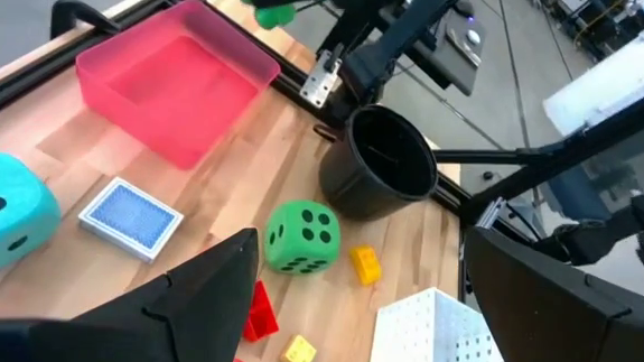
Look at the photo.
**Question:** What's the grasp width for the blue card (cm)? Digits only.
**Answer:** 9.1

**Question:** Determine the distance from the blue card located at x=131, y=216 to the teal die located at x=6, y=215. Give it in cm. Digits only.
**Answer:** 12.3

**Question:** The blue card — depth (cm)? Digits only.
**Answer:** 41.7

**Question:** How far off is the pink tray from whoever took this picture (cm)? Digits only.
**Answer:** 57.7

